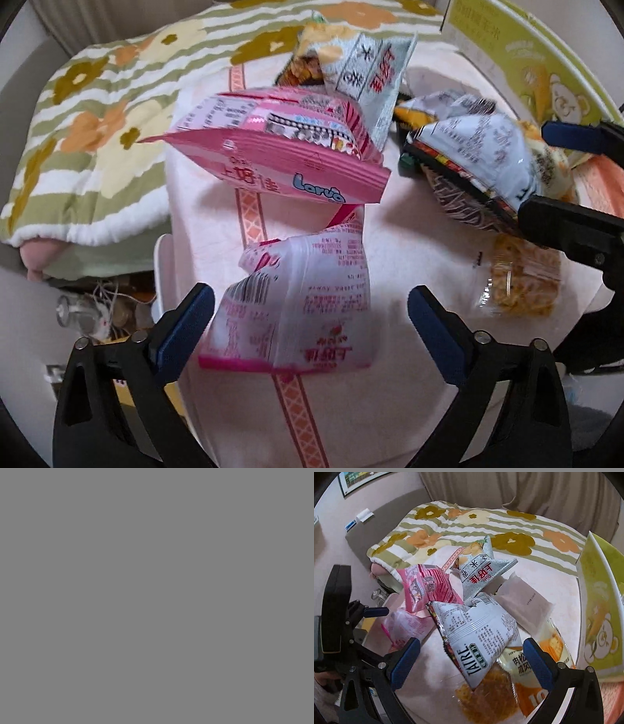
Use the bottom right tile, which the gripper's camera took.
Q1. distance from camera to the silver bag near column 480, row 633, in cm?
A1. Looks like 11.8 cm.

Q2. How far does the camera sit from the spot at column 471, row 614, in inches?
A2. The spot at column 471, row 614 sits about 5.1 in away.

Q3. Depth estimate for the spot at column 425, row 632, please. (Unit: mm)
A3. 197 mm, roughly.

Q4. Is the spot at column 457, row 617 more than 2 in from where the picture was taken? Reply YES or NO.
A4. YES

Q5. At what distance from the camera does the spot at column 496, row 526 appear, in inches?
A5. The camera is 28.4 in from the spot at column 496, row 526.

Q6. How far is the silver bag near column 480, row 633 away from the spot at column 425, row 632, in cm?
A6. Roughly 12.1 cm in a straight line.

